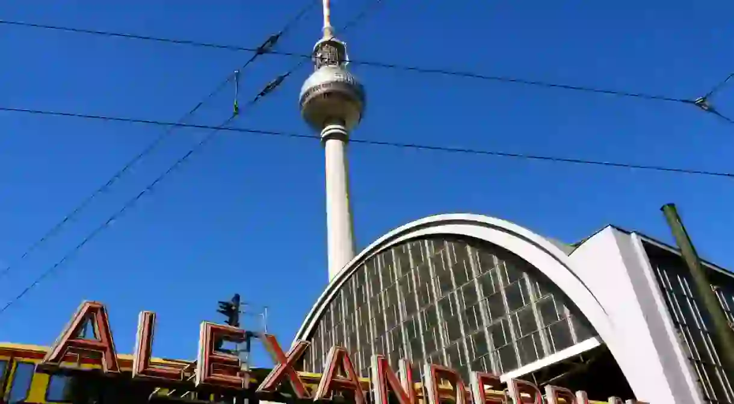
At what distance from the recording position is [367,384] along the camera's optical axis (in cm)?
2425

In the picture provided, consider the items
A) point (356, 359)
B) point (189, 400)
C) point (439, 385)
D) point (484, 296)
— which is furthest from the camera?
point (356, 359)

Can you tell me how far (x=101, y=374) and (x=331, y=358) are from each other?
7.53 meters

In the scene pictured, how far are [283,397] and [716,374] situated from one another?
712 inches

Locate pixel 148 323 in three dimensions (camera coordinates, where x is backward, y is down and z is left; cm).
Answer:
(-2034, 382, 691)

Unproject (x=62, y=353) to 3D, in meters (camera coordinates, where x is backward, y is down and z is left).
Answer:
(-18.61, 4.36, 8.80)

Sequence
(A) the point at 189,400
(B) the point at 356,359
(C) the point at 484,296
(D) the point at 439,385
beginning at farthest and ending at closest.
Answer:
(B) the point at 356,359
(C) the point at 484,296
(D) the point at 439,385
(A) the point at 189,400

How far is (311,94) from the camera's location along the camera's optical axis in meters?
79.8

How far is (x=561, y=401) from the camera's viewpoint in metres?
25.7

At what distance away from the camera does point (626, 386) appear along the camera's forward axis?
103 feet

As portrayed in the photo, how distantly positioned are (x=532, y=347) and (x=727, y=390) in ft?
26.1

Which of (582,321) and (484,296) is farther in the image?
(484,296)

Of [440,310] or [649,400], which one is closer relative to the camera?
[649,400]

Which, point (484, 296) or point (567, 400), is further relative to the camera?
point (484, 296)

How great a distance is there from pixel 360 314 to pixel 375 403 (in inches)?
850

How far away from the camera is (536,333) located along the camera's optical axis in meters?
29.8

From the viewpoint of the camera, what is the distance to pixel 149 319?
67.2 feet

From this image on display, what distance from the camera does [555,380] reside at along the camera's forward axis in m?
30.4

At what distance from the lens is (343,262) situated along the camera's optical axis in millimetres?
64500

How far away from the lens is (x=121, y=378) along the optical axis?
19484 mm

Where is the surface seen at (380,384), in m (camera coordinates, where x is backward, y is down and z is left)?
(-22.69, 6.42, -0.48)

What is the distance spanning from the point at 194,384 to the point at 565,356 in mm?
16169

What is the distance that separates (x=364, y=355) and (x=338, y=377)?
19625mm
